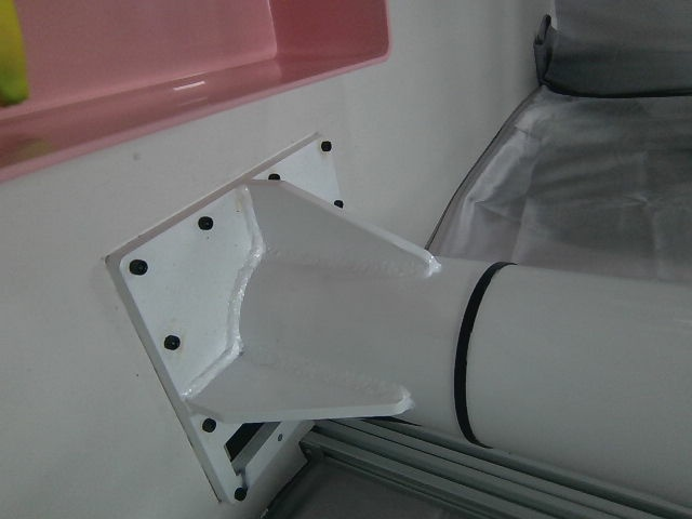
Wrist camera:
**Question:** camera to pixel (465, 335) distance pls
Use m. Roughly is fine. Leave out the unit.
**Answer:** 0.30

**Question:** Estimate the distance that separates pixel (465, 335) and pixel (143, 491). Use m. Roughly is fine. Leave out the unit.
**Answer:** 0.25

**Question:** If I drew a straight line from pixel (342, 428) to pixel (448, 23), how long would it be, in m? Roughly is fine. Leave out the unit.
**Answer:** 0.58

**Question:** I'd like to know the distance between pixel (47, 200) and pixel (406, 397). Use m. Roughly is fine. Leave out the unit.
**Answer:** 0.24

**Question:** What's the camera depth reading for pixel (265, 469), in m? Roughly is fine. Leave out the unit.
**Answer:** 0.47

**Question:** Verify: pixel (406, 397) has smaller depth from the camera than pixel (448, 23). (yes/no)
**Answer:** Yes

